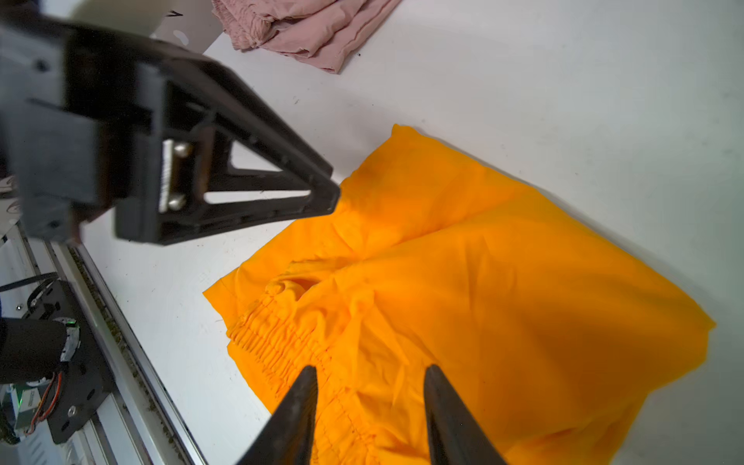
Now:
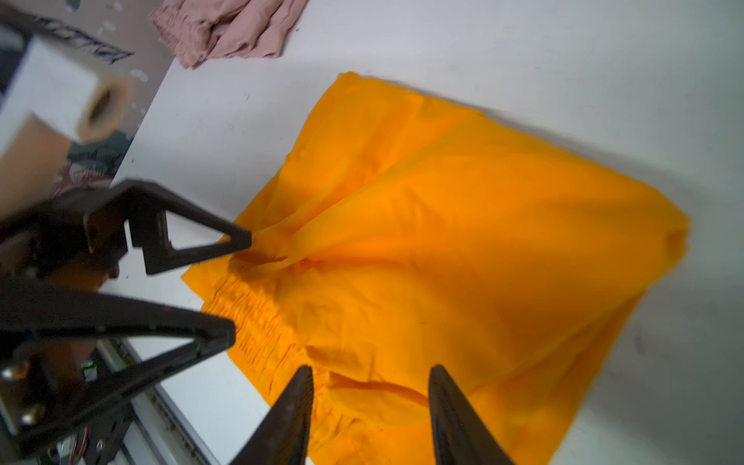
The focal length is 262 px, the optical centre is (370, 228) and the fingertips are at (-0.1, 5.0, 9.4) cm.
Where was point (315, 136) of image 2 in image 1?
[377, 182]
